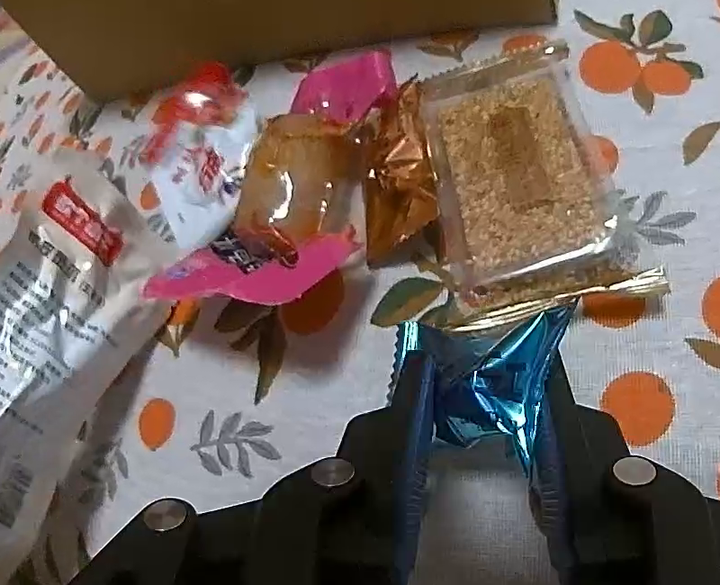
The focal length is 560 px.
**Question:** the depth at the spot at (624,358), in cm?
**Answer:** 14.4

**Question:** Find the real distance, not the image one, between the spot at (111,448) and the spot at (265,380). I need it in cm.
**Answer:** 8.5

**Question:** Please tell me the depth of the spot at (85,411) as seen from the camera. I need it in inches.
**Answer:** 7.8

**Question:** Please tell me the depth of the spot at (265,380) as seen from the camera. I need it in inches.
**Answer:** 7.6

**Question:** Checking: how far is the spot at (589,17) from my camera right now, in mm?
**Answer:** 199

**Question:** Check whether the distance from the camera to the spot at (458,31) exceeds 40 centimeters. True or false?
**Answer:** false

